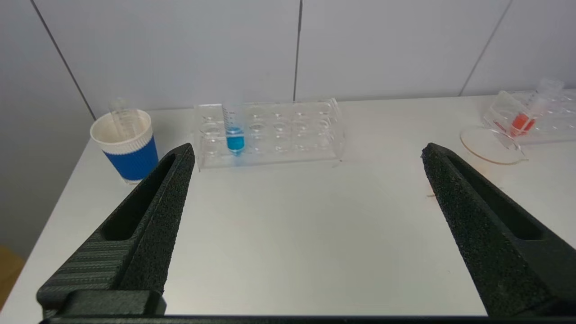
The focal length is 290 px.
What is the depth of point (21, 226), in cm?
80.6
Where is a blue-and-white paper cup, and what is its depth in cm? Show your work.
Pixel: (131, 153)
Edges: (108, 158), (151, 125)
Apparent size = sqrt((151 - 108)^2 + (158 - 125)^2) = 54 px
True size: about 7.1 cm
Distance = focal length * true size / apparent size = 290 * 7.1 / 54 = 38.1 cm
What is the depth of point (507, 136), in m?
0.55
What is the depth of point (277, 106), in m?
0.60
